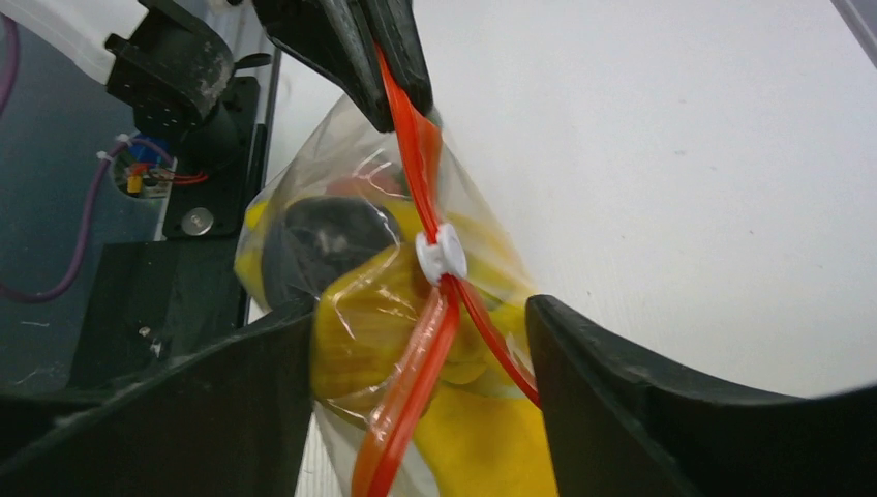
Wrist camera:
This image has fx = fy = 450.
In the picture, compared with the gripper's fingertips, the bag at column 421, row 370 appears lower.
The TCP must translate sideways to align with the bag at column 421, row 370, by 0.1 cm left.
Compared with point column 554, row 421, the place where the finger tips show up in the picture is higher.
